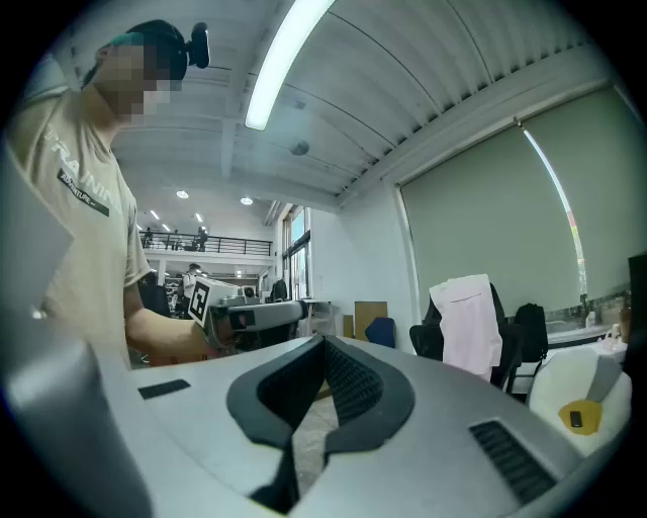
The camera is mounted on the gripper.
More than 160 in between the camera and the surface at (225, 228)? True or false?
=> true
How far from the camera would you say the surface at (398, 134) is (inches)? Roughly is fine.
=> Estimated at 57 in.
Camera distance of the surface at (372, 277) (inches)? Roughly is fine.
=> Roughly 83 in from the viewpoint.
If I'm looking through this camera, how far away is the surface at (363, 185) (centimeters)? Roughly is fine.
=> Approximately 222 cm.
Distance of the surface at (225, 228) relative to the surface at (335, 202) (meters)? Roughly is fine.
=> ~6.21 m
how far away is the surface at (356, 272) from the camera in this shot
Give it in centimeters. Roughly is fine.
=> That's 240 cm.
